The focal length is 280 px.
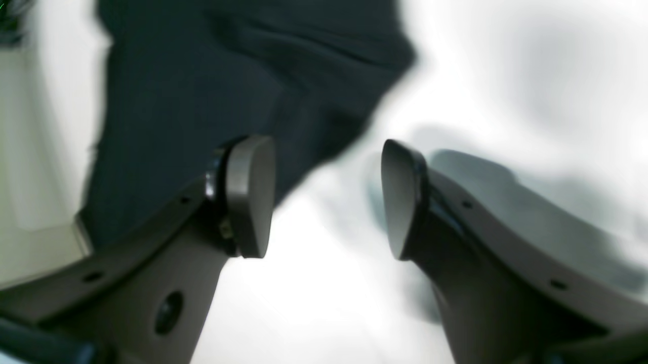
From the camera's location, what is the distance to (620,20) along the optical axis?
3.61 inches

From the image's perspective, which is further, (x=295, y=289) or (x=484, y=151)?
(x=295, y=289)

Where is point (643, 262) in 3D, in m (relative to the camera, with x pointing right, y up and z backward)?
(0.111, -0.028, -0.094)

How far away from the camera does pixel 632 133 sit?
0.092m

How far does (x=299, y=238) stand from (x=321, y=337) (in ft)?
0.236

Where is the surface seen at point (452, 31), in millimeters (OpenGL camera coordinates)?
(57, 68, -123)

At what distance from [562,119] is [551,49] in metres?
0.027

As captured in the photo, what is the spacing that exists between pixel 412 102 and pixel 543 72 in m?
0.051

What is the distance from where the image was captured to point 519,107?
0.365 feet

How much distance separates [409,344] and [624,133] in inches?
5.34

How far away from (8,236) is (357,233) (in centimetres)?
76.4

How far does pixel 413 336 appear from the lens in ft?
0.500

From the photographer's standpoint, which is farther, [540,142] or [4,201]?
[4,201]

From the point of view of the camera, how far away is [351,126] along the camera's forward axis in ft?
0.523

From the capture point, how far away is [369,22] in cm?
14.6

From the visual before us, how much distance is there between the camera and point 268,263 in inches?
8.75

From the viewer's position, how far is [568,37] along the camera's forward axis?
0.329 feet

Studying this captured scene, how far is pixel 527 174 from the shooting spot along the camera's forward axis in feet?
0.367

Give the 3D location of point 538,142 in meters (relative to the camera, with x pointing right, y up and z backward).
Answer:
(0.084, 0.016, -0.109)

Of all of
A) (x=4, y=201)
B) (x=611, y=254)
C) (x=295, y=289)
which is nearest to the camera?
(x=611, y=254)

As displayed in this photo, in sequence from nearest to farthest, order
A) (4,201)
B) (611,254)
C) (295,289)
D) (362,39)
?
(611,254) < (362,39) < (295,289) < (4,201)

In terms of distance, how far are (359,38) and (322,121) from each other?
5.0 cm

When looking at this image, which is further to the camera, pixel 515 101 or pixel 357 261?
pixel 357 261
